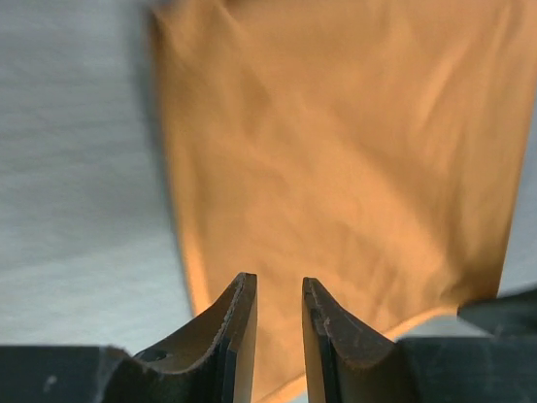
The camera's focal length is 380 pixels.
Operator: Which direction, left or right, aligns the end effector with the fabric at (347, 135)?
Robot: right
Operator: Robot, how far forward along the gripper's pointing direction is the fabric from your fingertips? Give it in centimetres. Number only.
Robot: 9.1
